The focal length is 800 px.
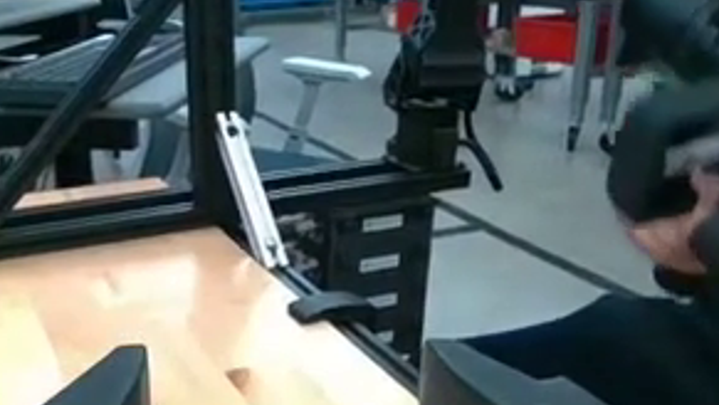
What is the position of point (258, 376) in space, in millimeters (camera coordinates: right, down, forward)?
(-63, 107, 484)

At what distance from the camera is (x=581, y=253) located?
9.390ft

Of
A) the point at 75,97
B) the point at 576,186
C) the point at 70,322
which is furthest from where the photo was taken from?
the point at 576,186

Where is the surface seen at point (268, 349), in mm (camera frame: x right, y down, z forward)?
(-60, 95, 515)

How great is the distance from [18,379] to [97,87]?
292mm

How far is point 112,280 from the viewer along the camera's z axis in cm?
60.4

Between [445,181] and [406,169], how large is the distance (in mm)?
41

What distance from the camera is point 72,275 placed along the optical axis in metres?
0.610

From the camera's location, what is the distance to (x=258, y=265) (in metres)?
0.649

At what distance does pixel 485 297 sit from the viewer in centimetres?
248.2

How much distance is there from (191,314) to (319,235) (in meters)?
0.245

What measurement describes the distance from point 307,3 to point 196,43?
4628mm

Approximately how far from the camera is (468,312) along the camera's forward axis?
7.823 ft

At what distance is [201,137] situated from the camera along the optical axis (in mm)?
704

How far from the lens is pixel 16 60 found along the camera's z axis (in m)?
1.172

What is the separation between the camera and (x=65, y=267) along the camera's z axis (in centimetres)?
62.6

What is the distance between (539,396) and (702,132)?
12.32 inches

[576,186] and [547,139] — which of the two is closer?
[576,186]

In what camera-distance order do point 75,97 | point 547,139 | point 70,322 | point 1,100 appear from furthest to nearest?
point 547,139 > point 1,100 > point 75,97 > point 70,322

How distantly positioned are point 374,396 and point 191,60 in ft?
1.164

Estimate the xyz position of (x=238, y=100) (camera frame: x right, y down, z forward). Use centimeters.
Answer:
(-10.9, -9.1, 70.9)

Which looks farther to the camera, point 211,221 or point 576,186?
point 576,186
